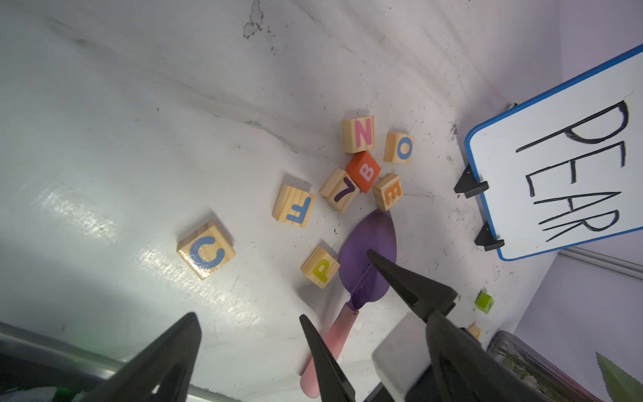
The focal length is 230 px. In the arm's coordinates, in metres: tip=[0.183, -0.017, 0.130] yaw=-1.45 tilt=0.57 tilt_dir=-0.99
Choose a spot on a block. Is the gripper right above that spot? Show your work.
Block: at (204, 249)
Going straight down, the gripper lands at: (248, 232)
Gap right in the picture ≈ -0.034 m
Gap up in the picture ≈ -0.002 m
Picture right, in the arm's axes = (cos(yaw), sin(yaw)) = (cos(-1.45), sin(-1.45)) = (0.121, -0.993)
Picture up, in the arm's axes = (-sin(yaw), cos(yaw)) = (0.993, 0.121)
Move = gap right · picture right + gap up · picture up = -0.034 · (0.121, -0.993) + (-0.002) · (0.993, 0.121) = (-0.006, 0.034) m
Target = tip + move = (0.183, -0.017) + (-0.006, 0.034) = (0.177, 0.017) m
Distance to move = √((-0.006)² + 0.034²) = 0.035 m
Lined up (within 0.02 m)? 0.035 ≥ 0.02, so no
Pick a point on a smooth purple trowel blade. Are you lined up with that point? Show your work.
Smooth purple trowel blade: at (373, 233)
Going straight down, the gripper lands at: (248, 232)
Gap right in the picture ≈ 0.135 m
Gap up in the picture ≈ -0.023 m
Picture right, in the arm's axes = (cos(yaw), sin(yaw)) = (cos(-1.45), sin(-1.45)) = (0.121, -0.993)
Picture up, in the arm's axes = (-sin(yaw), cos(yaw)) = (0.993, 0.121)
Move = gap right · picture right + gap up · picture up = 0.135 · (0.121, -0.993) + (-0.023) · (0.993, 0.121) = (-0.007, -0.137) m
Target = tip + move = (0.183, -0.017) + (-0.007, -0.137) = (0.176, -0.154) m
Distance to move = √((-0.007)² + (-0.137)²) = 0.137 m
Lined up (within 0.02 m)? 0.137 ≥ 0.02, so no
